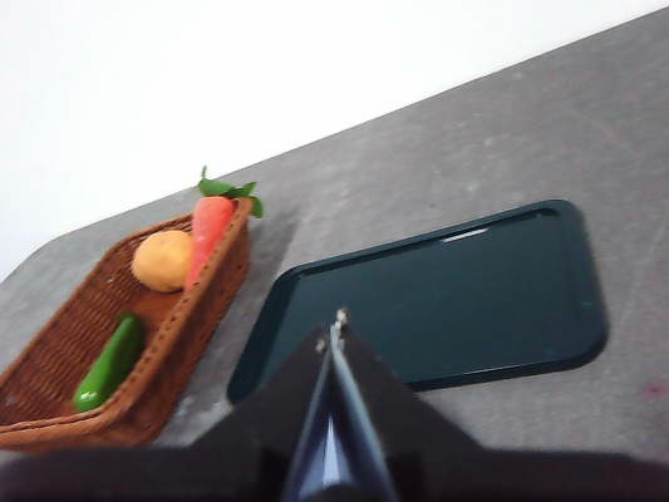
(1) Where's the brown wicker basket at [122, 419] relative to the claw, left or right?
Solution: Left.
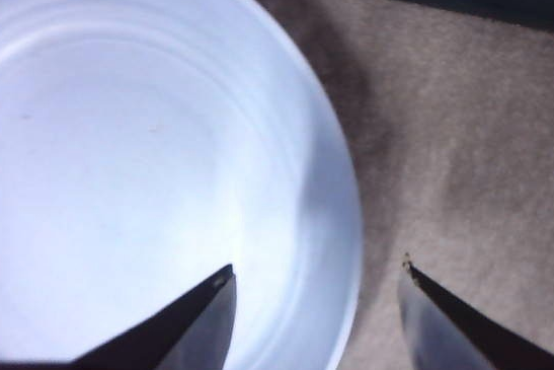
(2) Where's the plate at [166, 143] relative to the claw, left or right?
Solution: Left.
